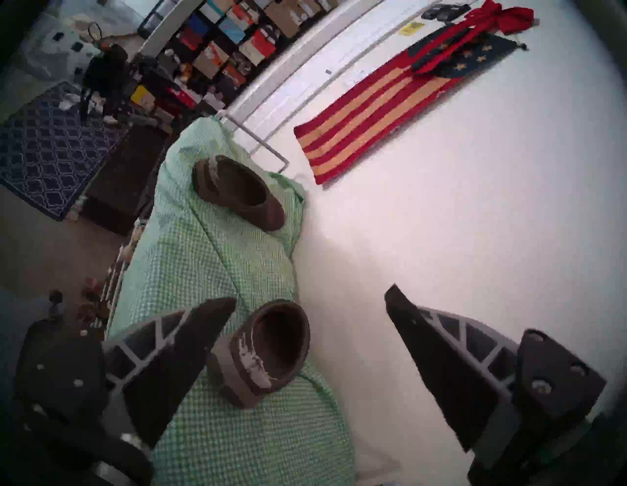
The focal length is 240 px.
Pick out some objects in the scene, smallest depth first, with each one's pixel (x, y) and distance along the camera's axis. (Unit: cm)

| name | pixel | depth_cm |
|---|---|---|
| brown shoe | [254, 362] | 21.4 |
| green checkered cloth | [191, 250] | 34.7 |
| brown shoe | [223, 181] | 42.6 |
| american flag | [332, 141] | 78.3 |
| yellow sticky note | [409, 29] | 82.2 |

